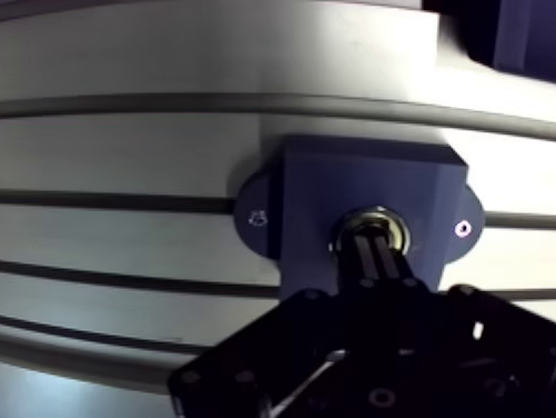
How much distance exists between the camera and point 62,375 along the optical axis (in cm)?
25.5

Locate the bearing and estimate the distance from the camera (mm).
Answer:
(378, 214), 169 mm

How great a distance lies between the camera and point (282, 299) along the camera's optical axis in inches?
7.52

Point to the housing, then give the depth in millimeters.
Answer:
[369,178], 165 millimeters

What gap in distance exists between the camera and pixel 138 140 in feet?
0.61

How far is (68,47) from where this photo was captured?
0.17 metres

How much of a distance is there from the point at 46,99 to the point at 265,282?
14.8 cm

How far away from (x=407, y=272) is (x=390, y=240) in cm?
2.5

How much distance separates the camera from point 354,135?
181 mm

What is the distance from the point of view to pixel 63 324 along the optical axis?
247 mm

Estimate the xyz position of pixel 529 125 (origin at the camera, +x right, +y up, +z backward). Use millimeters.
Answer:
(122, 41, -178)

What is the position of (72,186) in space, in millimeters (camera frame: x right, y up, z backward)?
(-105, 12, -199)

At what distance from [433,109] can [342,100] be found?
0.137 feet

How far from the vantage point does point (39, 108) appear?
18.6cm

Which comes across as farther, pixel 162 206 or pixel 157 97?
pixel 162 206

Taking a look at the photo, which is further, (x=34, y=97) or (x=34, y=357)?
(x=34, y=357)

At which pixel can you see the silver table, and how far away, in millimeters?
(102, 145), 189 millimeters

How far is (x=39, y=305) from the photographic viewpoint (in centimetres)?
24.1

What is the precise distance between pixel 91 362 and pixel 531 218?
29.1cm

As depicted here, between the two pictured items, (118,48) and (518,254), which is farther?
(518,254)
